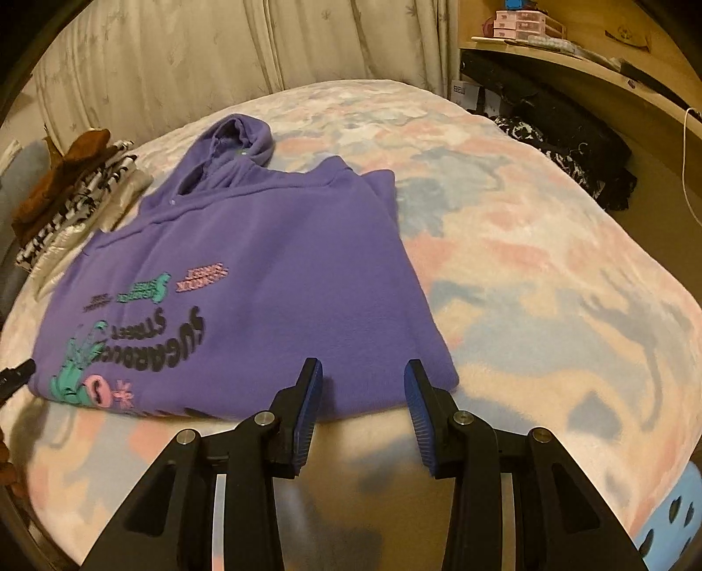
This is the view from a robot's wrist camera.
The point at (x=313, y=468) is it farther from camera than the point at (x=273, y=311)?

No

The point at (x=458, y=431) is it farther from camera than the purple hoodie seen at (x=263, y=280)?

No

The point at (x=406, y=330) is it farther from camera than the point at (x=381, y=478)?

Yes

What's the depth to the point at (x=277, y=355)? Answer in centimeters. No need to be exact.

~15 cm

What's the as-the-crow-flies distance from the point at (x=406, y=330) to the purple hoodie seen at (x=263, y=280)? Answer in centimeters. No need to be exact.

~11 cm

How far is the point at (x=280, y=327) from where the picture was taken? Answer in centimeters. No need to be exact.

~17 cm

